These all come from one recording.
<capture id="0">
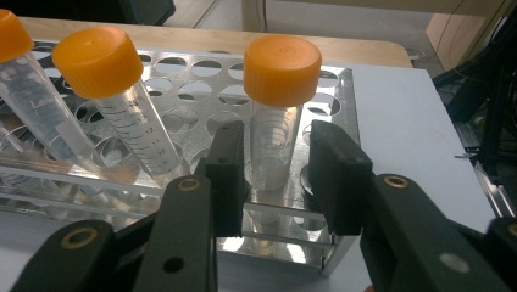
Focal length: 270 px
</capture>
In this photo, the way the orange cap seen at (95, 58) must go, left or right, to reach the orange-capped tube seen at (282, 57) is right.
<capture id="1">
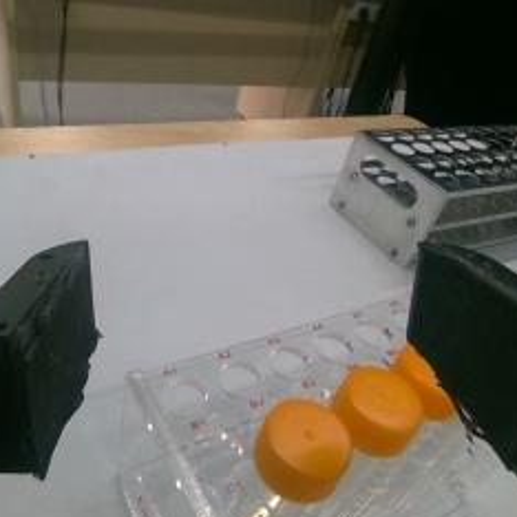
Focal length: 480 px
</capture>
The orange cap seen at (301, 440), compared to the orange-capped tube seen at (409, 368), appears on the left side in the image.
